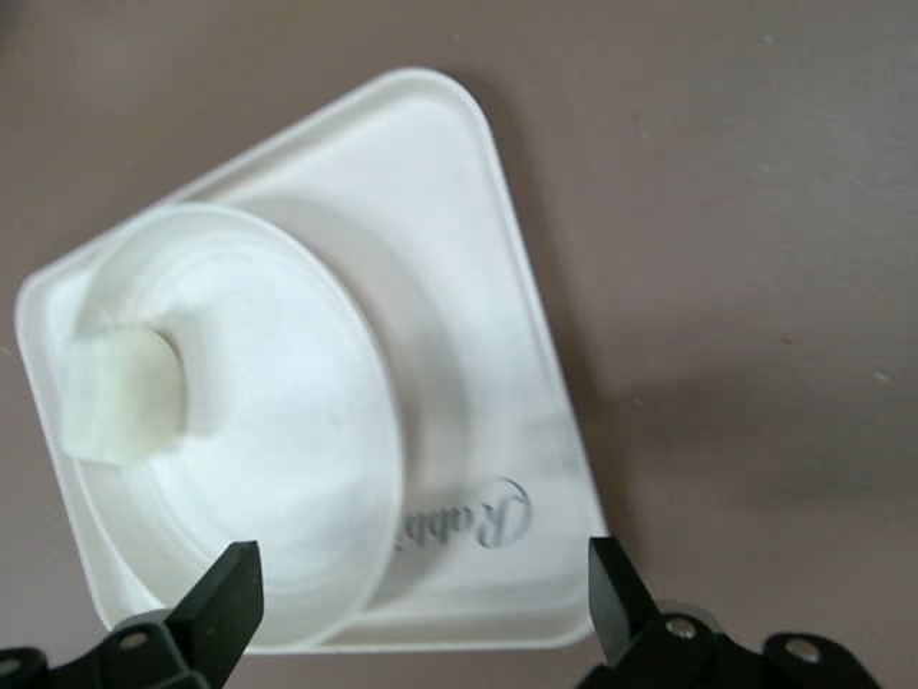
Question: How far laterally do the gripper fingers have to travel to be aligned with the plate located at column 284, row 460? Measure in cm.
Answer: I'd say 7 cm to the left.

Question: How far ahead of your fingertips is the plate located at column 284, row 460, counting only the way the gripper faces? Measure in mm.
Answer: 94 mm from the fingertips.

